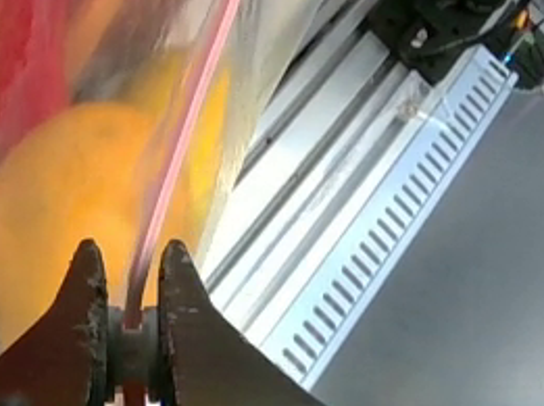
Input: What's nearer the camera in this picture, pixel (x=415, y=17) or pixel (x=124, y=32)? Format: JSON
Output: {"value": "pixel (x=124, y=32)"}
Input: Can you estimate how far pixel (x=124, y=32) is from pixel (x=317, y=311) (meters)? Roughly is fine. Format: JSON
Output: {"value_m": 0.31}
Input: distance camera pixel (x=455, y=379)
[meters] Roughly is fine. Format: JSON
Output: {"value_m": 0.54}
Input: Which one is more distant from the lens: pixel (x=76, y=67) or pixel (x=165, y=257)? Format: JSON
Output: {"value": "pixel (x=76, y=67)"}
